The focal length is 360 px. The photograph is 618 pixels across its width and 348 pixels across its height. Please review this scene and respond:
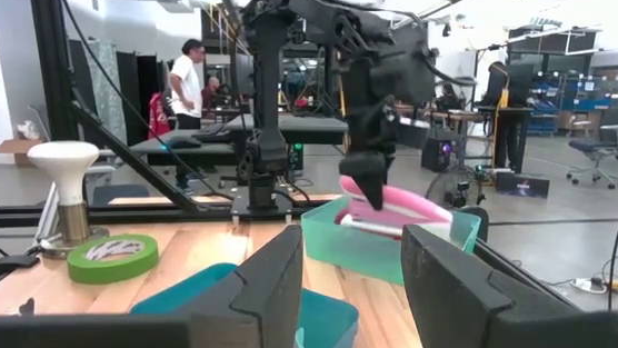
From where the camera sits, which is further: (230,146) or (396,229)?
(230,146)

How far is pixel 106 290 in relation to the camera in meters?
0.483

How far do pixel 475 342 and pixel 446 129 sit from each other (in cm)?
512.1

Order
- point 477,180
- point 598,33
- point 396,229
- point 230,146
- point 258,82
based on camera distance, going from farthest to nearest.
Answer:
point 598,33 > point 477,180 > point 230,146 > point 258,82 > point 396,229

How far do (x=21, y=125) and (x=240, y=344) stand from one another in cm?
552.0

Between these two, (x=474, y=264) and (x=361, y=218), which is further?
(x=361, y=218)

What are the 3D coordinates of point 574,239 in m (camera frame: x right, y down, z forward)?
(2.063, 0.511, 2.694)

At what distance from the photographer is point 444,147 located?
181.34 inches

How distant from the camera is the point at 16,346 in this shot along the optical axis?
0.116 ft

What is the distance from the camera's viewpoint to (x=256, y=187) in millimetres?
745

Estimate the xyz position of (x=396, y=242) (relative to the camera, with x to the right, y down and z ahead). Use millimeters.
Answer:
(124, 98, 505)

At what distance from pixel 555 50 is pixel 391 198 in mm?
6051

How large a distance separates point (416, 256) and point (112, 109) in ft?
17.312

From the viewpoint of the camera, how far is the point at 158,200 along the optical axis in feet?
2.678

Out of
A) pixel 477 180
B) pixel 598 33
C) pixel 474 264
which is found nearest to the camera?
pixel 474 264

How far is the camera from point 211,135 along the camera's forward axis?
4.354 feet

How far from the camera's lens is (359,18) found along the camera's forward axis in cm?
47.2

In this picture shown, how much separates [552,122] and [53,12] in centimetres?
627.1

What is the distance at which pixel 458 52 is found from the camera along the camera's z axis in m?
5.131

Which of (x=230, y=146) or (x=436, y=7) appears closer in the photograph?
(x=230, y=146)

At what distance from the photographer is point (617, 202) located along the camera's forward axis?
140.31 inches

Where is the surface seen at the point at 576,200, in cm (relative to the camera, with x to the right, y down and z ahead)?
(280.4, 28.0, 363.4)

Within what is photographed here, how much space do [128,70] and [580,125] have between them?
627.5 cm
